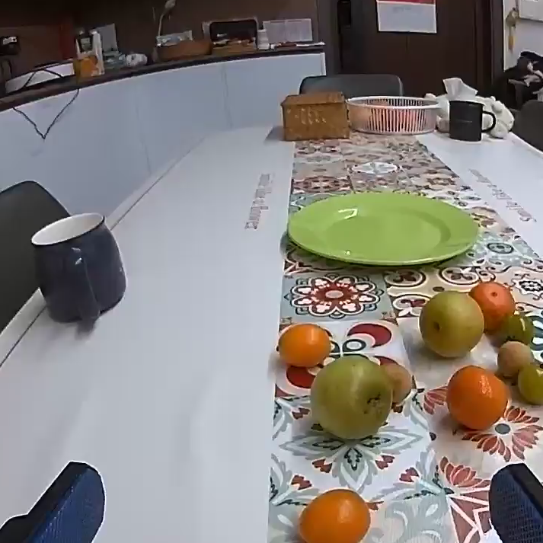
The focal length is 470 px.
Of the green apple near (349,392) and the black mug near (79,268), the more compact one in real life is the green apple.
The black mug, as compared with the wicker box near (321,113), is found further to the left in the image.
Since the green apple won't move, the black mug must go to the right in the image to meet it.
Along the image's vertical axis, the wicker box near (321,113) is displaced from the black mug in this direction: up.
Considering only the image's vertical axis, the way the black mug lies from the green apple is up.
